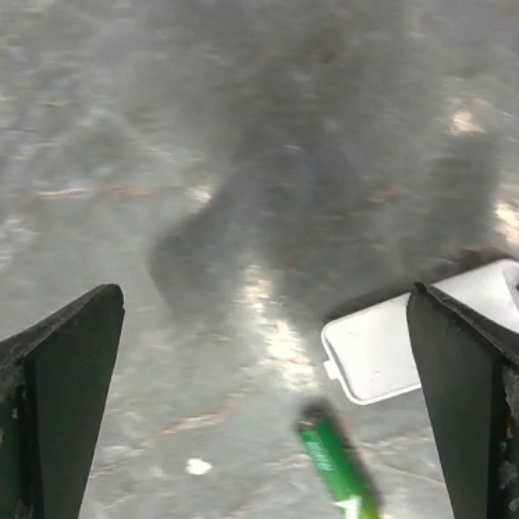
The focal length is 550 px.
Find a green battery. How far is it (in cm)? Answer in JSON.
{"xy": [317, 432], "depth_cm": 16.4}
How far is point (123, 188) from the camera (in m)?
0.164
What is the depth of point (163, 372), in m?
0.177
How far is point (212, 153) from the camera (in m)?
0.156
